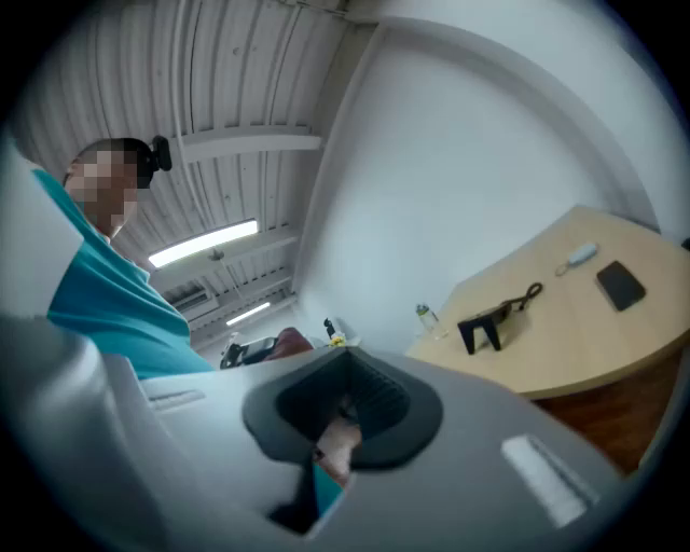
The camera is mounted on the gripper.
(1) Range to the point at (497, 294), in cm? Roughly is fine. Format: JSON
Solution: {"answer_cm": 53}
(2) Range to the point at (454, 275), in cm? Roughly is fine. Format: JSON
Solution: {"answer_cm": 111}
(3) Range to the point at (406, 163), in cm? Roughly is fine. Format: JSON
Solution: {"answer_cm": 104}
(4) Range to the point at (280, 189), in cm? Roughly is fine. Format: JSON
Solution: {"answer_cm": 195}
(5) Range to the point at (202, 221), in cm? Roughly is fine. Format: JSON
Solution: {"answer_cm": 123}
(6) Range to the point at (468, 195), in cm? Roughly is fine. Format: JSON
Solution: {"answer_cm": 83}
